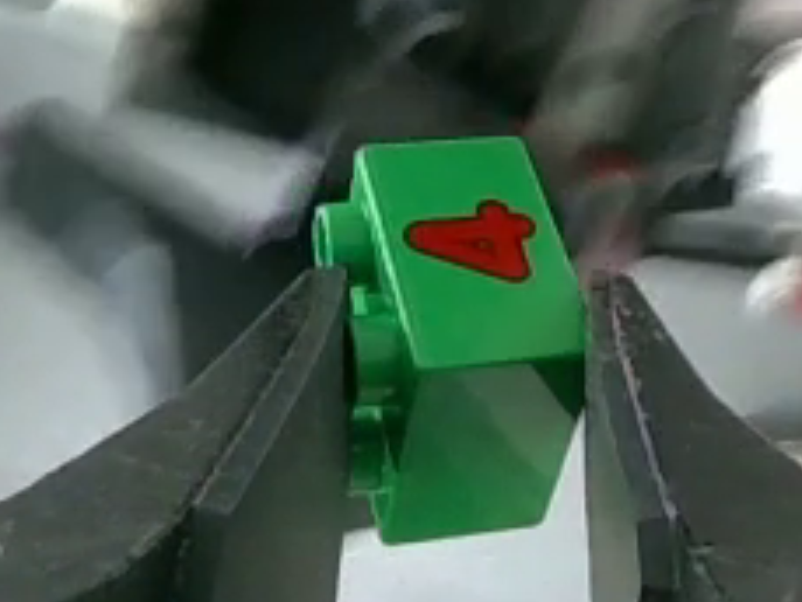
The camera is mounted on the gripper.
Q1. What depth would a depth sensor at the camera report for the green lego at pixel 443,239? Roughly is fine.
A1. 14 centimeters

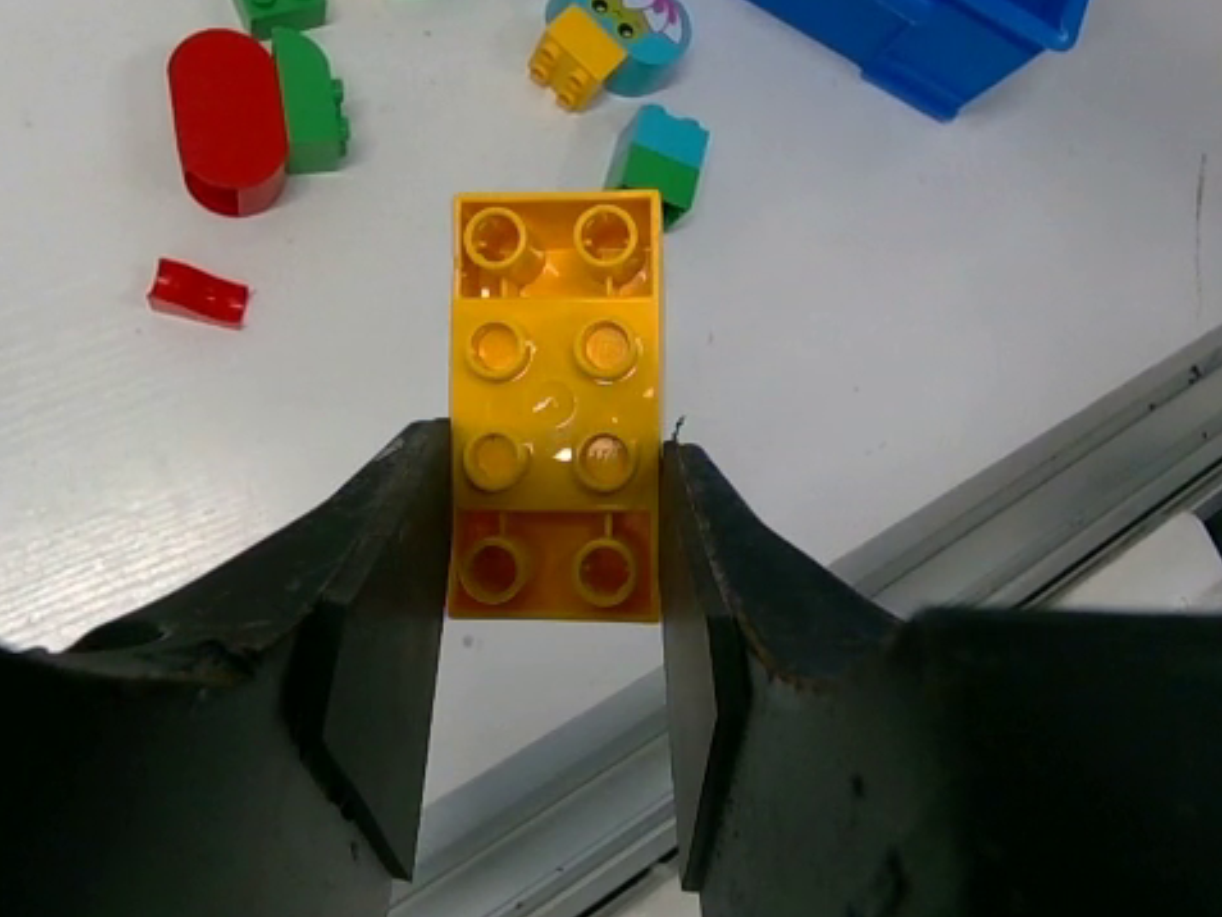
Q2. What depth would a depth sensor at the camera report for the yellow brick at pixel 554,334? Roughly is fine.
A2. 15 centimeters

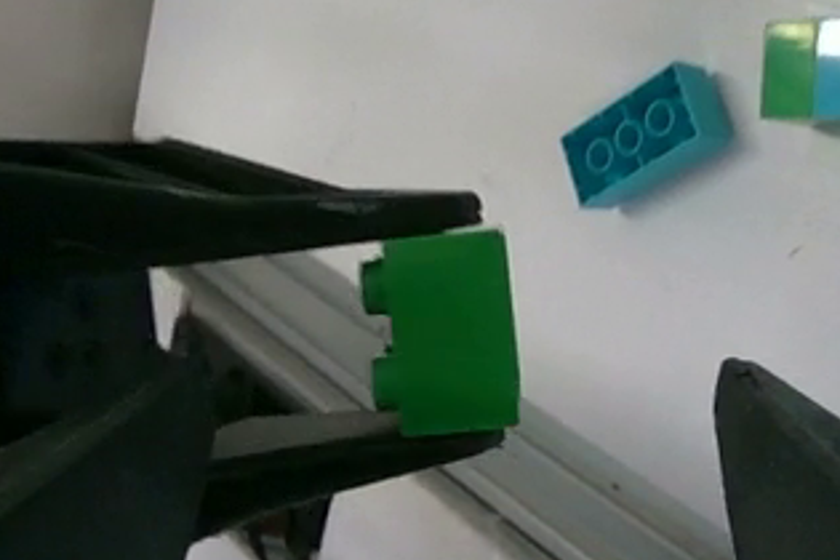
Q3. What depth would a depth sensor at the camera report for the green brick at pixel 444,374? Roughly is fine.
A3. 17 centimeters

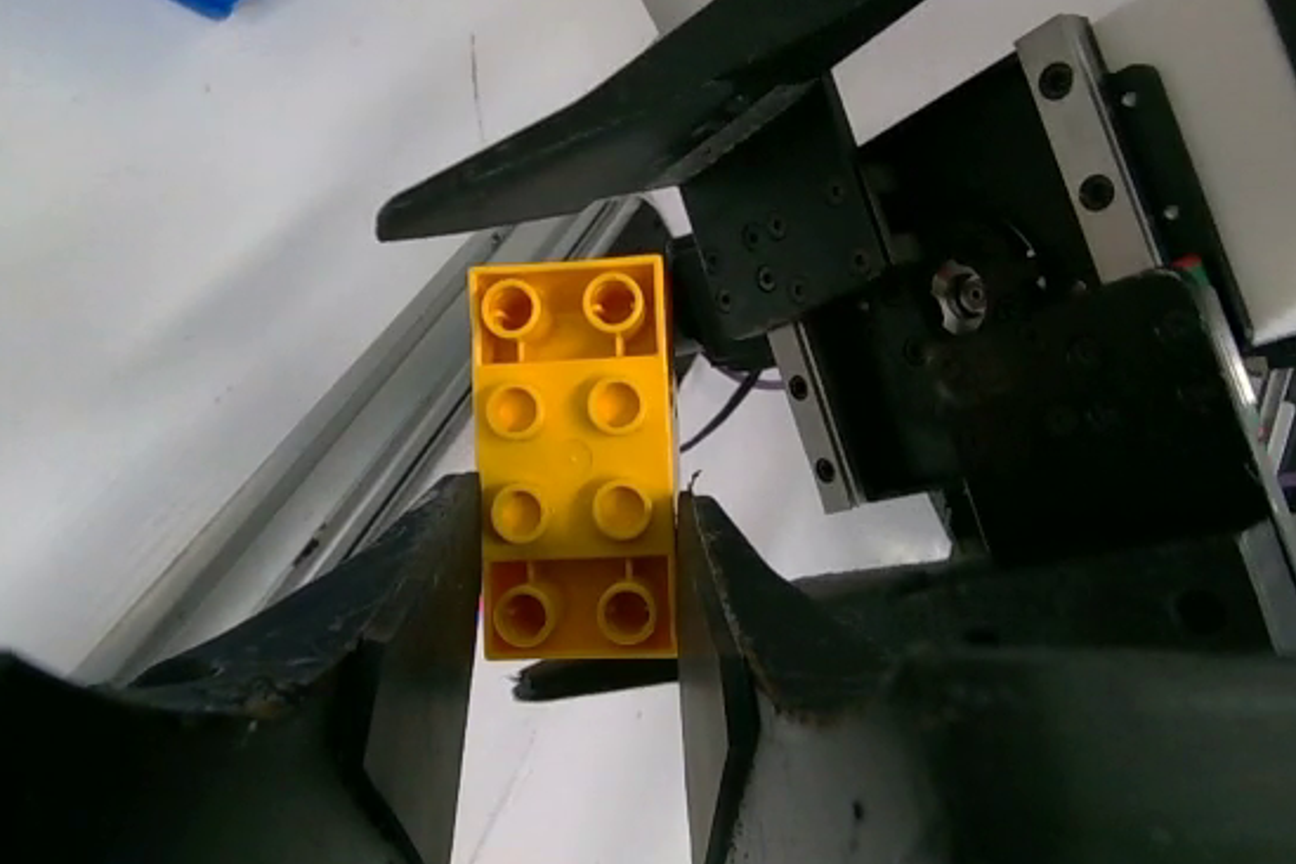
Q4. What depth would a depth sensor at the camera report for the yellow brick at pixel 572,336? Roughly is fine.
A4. 15 centimeters

